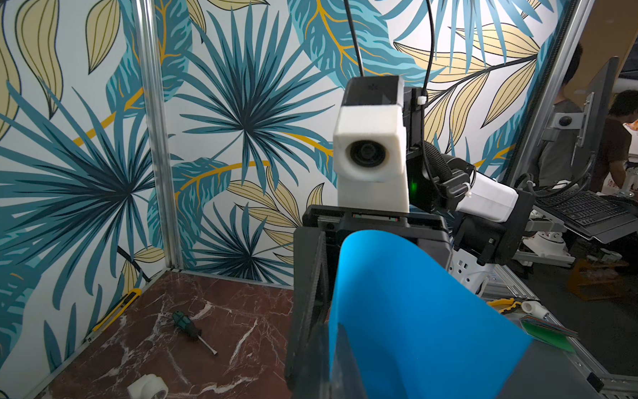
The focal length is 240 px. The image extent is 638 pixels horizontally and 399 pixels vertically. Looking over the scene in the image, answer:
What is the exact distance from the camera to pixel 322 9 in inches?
22.86

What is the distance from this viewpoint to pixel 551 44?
56.8 centimetres

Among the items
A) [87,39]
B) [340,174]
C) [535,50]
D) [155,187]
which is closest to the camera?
[340,174]

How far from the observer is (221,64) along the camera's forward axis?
652 mm

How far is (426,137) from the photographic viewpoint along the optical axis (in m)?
0.659

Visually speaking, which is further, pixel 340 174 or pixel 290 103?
pixel 290 103

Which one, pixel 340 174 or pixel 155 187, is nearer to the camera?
pixel 340 174

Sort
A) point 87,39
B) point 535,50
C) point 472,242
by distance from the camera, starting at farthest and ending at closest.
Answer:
point 535,50, point 87,39, point 472,242

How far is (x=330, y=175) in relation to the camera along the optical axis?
2.377 feet

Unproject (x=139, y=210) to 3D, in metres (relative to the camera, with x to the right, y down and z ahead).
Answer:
(-0.522, 0.029, 0.717)

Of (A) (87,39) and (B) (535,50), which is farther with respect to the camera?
(B) (535,50)

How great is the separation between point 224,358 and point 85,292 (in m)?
0.363

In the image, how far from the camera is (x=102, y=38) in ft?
1.793

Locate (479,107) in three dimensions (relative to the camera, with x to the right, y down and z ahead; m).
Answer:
(0.432, -0.232, 0.625)

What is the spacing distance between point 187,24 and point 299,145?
1.325ft

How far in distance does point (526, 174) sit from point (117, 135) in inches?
41.12

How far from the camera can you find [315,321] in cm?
15.1

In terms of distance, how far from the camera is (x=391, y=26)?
1.894 ft

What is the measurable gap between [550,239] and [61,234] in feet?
5.754

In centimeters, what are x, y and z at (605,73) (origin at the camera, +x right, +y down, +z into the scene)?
(54.9, -22.5, 43.5)

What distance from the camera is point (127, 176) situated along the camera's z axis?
66.5 cm

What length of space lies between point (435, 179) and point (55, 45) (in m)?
0.709

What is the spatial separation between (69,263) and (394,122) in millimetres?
749
